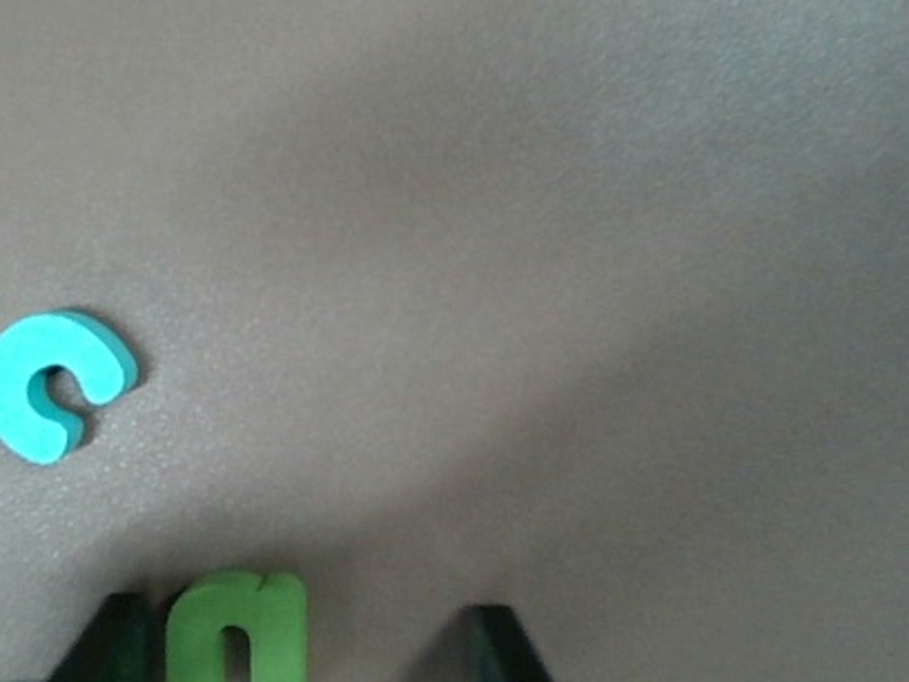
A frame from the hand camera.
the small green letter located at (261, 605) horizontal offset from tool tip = left by 0.7 cm
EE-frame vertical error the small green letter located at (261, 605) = up by 1.9 cm
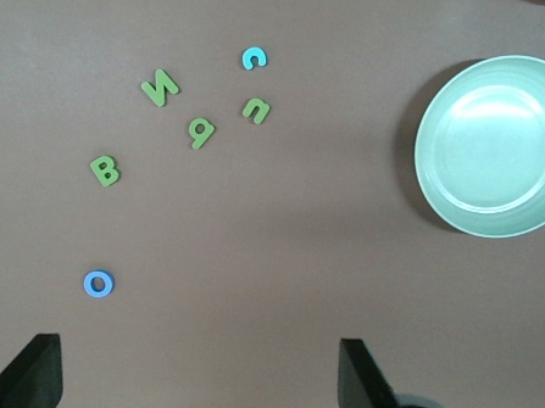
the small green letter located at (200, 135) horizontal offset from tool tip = left by 2.3 cm
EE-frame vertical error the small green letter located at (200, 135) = up by 8.3 cm
